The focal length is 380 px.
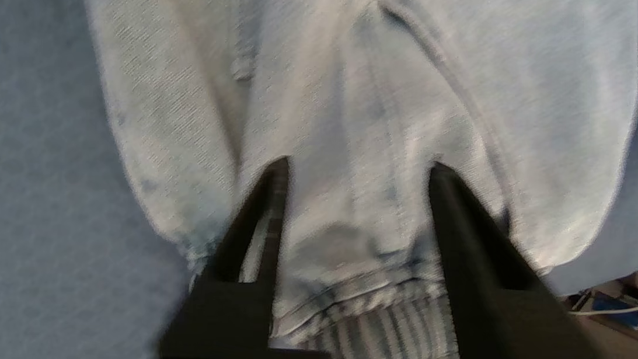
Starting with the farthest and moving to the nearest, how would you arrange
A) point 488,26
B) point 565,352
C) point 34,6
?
1. point 488,26
2. point 34,6
3. point 565,352

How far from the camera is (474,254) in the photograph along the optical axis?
90mm

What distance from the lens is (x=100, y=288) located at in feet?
0.564

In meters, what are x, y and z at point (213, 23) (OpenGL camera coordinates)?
(-0.043, 0.063, -0.155)

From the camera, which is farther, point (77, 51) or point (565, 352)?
point (77, 51)

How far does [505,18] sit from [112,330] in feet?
0.830

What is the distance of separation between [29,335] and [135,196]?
75mm

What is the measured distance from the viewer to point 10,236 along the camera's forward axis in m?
0.155

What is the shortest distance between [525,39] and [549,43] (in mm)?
15

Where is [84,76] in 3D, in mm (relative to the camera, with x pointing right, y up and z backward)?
(-94, 42, -155)

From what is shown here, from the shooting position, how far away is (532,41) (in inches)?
8.08

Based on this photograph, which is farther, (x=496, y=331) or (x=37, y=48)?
(x=37, y=48)

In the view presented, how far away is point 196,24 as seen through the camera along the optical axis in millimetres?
152

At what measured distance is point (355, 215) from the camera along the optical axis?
0.160m

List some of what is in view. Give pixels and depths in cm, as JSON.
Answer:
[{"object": "garment", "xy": [363, 84], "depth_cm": 16.3}]

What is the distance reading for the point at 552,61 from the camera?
20.8 centimetres

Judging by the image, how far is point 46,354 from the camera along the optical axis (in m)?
0.169

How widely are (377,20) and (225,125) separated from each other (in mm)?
83
